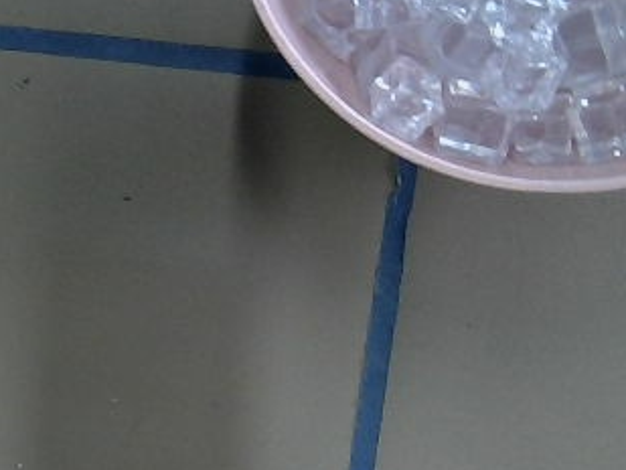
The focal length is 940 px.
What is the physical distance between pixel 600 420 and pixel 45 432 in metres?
0.227

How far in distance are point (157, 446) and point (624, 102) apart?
22.1 cm

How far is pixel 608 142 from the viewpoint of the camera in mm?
327

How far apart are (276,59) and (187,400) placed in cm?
14.5

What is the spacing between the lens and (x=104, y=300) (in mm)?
385

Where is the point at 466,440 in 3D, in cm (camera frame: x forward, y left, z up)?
(38.2, -6.2, -8.3)

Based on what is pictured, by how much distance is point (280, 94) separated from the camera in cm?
38.7

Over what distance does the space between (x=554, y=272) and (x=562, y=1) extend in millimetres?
110

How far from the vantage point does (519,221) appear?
15.12 inches

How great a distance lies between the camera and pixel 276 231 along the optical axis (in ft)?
1.264

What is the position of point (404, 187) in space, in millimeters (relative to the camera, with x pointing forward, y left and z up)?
(385, -36, 19)

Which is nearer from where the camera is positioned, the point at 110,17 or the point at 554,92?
the point at 554,92

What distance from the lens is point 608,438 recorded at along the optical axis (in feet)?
1.250

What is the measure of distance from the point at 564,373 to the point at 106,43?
230mm

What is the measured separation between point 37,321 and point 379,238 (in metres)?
0.147

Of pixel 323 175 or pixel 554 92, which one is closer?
pixel 554 92

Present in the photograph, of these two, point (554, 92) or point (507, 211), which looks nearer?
point (554, 92)

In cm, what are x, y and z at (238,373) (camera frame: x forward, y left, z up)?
(38.4, 3.1, -5.7)

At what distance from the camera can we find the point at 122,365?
1.261 feet

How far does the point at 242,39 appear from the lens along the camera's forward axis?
388 mm

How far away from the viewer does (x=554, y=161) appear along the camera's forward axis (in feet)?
1.091
